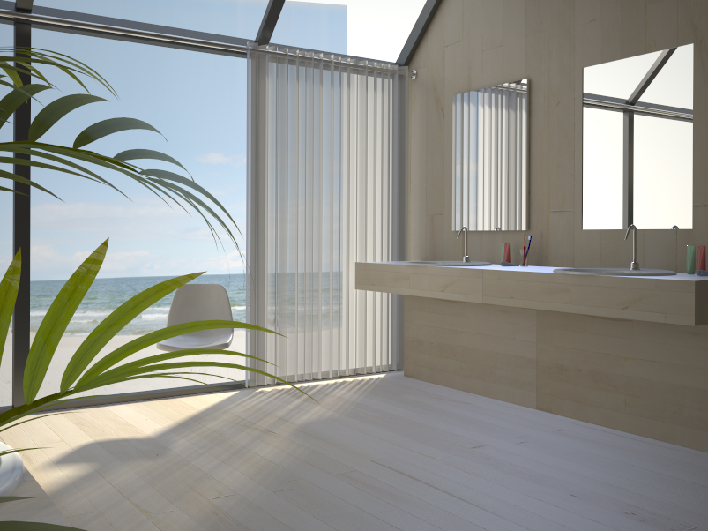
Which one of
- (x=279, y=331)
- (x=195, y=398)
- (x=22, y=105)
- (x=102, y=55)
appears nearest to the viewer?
(x=22, y=105)

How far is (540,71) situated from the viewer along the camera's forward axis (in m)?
4.37

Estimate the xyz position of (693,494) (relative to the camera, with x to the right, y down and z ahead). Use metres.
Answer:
(1.25, 0.84, 2.88)

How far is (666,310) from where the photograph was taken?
3.12 metres

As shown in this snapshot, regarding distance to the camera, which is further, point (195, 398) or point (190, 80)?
point (190, 80)

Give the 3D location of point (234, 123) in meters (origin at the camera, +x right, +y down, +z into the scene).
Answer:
(-2.30, -2.72, 14.92)

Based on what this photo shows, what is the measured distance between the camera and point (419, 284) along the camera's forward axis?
4.47 meters

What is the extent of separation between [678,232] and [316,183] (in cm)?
222

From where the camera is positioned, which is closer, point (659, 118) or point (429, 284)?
point (659, 118)

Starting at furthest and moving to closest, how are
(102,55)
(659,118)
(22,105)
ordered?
(102,55) > (22,105) > (659,118)

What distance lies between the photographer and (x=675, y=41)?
364 cm

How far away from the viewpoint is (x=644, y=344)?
3.68 meters

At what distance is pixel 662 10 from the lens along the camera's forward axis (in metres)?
3.70

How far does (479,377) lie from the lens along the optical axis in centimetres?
465

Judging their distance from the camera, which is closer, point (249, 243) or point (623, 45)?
point (623, 45)

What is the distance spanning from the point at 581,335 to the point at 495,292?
50 centimetres

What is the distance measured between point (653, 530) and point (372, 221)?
3.01m

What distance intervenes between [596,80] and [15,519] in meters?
3.32

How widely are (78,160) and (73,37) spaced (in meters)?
2.20

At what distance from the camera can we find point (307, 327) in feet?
16.3

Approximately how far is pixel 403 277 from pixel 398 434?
1132mm

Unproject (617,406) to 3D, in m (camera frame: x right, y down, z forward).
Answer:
(1.29, 0.69, 3.82)

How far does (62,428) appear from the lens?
3.86 metres
